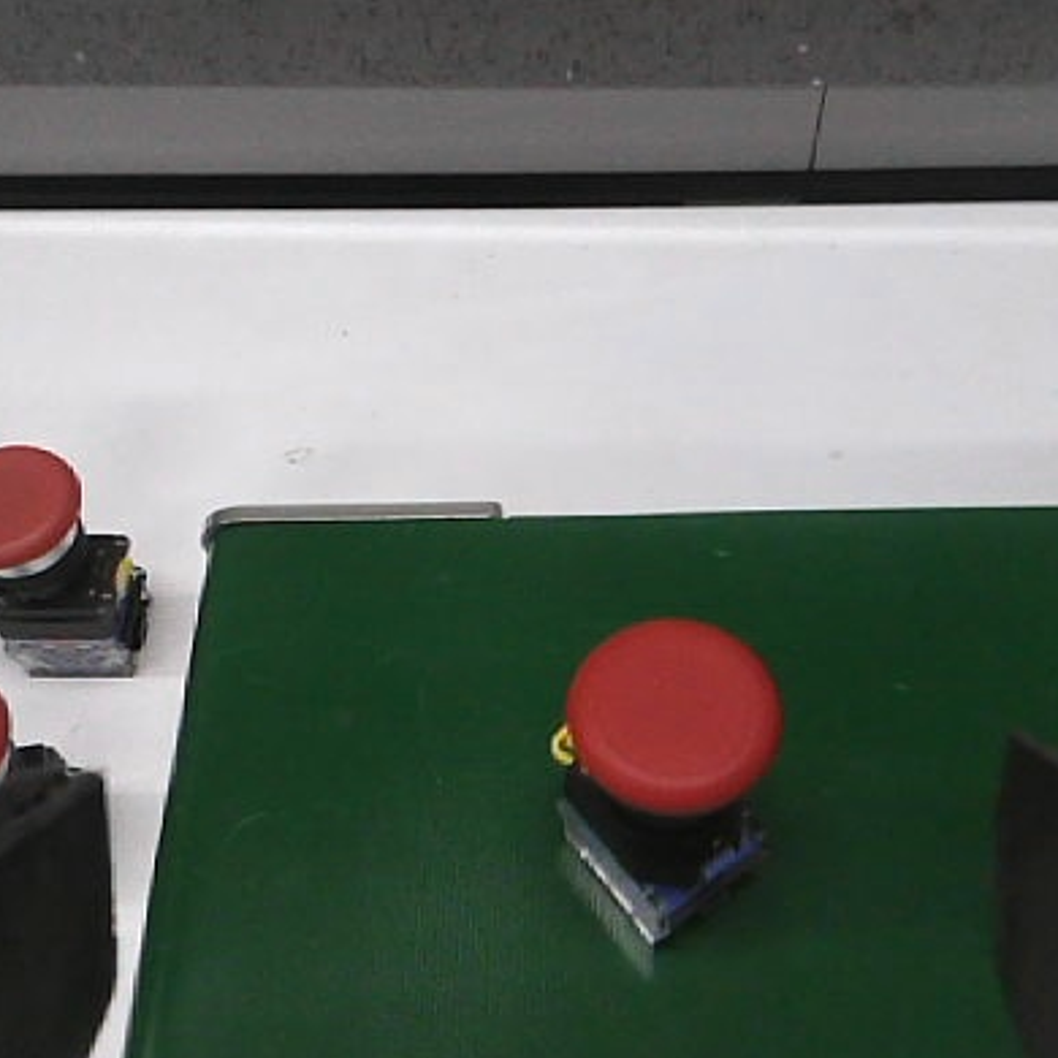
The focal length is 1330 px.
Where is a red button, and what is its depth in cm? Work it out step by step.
Position in the image: (674, 703)
Edge pixels: (568, 717), (782, 717)
Apparent size = 782 − 568 = 214 px
Physical size ≈ 4.1 cm
Depth = focal length × physical size ÷ apparent size = 1330 × 4.1 ÷ 214 = 25.5 cm
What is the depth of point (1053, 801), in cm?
10.0
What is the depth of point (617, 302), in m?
0.478
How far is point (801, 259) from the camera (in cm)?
48.6
